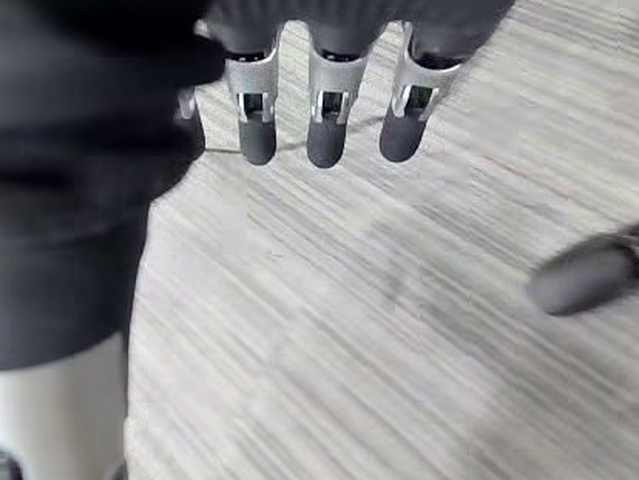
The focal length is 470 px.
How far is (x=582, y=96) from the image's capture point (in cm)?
58.6

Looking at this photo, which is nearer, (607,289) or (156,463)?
(607,289)

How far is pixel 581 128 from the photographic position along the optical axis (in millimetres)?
582

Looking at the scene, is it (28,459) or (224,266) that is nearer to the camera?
(28,459)

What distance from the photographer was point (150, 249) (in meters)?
0.817

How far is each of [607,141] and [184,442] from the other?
2.393 ft

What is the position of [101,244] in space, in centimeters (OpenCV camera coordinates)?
(-3.1, 0.1, 6.2)

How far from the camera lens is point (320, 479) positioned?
65.4 cm

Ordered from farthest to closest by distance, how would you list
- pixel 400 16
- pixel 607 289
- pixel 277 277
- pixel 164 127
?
pixel 277 277 > pixel 607 289 > pixel 400 16 > pixel 164 127

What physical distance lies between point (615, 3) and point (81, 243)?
0.705 meters

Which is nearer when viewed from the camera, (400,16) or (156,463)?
(400,16)

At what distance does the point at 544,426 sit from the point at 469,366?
0.097 metres

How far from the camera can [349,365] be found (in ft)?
2.138

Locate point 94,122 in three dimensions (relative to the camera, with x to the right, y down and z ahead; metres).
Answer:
(-0.027, -0.014, 0.054)

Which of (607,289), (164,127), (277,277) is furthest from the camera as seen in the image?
(277,277)

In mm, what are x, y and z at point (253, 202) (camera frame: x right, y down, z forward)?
(-105, -59, 738)

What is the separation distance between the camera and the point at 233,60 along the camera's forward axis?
0.400 ft

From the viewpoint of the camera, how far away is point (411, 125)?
6.66 inches

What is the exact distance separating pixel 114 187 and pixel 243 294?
2.250 feet

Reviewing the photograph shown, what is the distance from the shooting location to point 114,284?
0.069 m

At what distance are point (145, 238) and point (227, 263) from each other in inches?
27.05

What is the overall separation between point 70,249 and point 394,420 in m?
0.624

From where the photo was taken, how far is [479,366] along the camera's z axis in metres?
0.593
